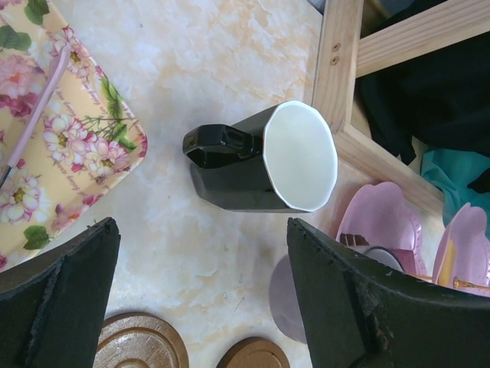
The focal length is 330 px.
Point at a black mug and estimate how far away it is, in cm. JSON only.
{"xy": [262, 168], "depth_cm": 22.4}
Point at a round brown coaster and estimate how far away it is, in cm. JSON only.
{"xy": [138, 341], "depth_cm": 26.4}
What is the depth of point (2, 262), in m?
0.221
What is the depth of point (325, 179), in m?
0.260
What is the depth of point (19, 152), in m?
0.219
